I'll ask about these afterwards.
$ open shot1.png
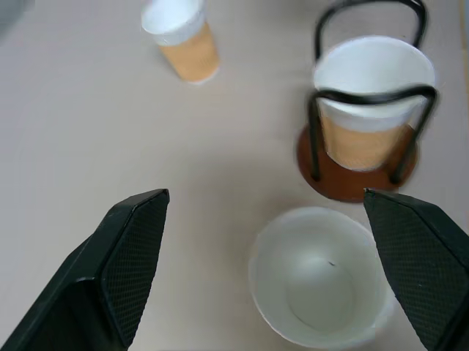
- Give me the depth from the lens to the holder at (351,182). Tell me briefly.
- Roughly 9.8 inches from the viewpoint.
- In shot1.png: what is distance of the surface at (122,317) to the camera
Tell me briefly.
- About 2.6 inches from the camera.
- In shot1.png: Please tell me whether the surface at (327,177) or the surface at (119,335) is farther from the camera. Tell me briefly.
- My answer is the surface at (327,177).
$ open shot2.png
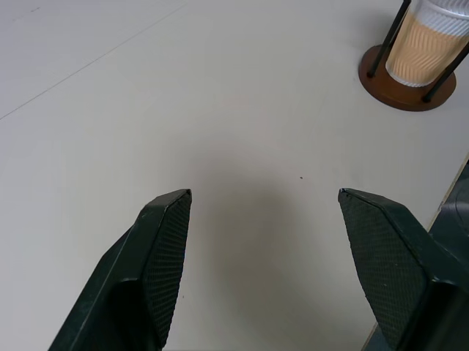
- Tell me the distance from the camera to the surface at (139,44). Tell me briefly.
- 14.6 inches or so.
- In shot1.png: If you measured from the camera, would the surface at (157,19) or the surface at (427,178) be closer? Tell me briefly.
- The surface at (427,178), I think.
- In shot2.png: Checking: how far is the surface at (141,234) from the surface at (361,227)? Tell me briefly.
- Somewhere around 2.5 inches.
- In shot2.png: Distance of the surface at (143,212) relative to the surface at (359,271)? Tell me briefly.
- It comes to 2.5 inches.
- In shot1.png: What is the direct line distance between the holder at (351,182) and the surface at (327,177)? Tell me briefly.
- That's roughly 0.8 inches.
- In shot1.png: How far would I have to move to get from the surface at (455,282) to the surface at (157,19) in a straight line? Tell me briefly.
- 14.3 inches
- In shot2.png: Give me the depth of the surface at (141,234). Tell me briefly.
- Approximately 2.7 inches.
